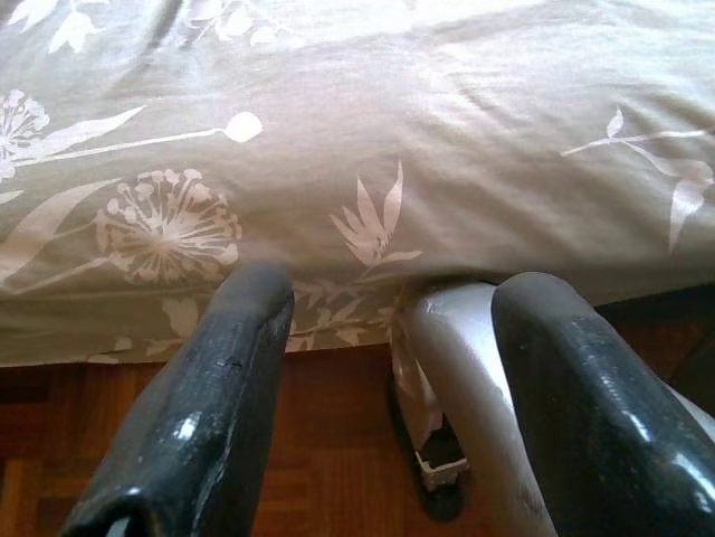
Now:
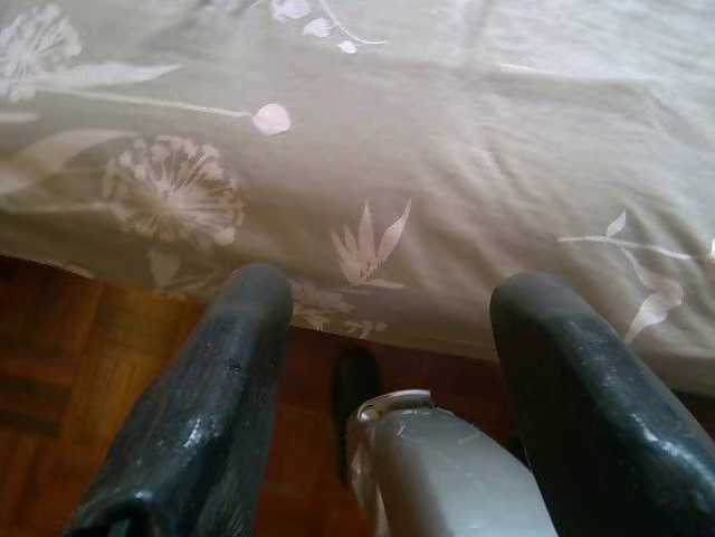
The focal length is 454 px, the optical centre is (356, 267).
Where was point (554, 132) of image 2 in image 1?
[520, 57]
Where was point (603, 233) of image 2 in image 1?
[605, 135]
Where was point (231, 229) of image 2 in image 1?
[233, 246]
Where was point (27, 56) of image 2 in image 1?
[2, 140]
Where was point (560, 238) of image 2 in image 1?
[563, 153]
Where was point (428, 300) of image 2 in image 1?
[450, 261]
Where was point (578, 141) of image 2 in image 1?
[546, 58]
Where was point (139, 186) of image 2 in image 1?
[132, 229]
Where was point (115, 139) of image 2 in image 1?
[99, 190]
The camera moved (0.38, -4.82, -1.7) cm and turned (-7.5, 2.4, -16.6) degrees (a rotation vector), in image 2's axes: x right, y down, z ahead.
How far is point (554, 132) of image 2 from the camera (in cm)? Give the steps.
In image 1: (520, 57)
Lens distortion: small
Corrected for the turn = (520, 57) rotated by (7.5, -2.4, 16.6) degrees = (573, 43)
Shift in y = 43 - 132 = -89 px
Pixels from centre = 43 - 267 = -224 px
Depth = (focal length × move down - pixels from centre × move ahead) / shift = (454 × (-4.82) - (-224) × (-1.7)) / (-89) = (-2188.28 - 380.8) / (-89) = -2569.08 / (-89) = 28.9 cm
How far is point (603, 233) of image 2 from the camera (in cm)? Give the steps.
In image 1: (605, 135)
Lens distortion: small
Corrected for the turn = (605, 135) rotated by (7.5, -2.4, 16.6) degrees = (625, 149)
Shift in y = 149 - 233 = -84 px
Pixels from centre = 149 - 267 = -118 px
Depth = (focal length × move down - pixels from centre × move ahead) / shift = (454 × (-4.82) - (-118) × (-1.7)) / (-84) = (-2188.28 - 200.6) / (-84) = -2388.88 / (-84) = 28.4 cm
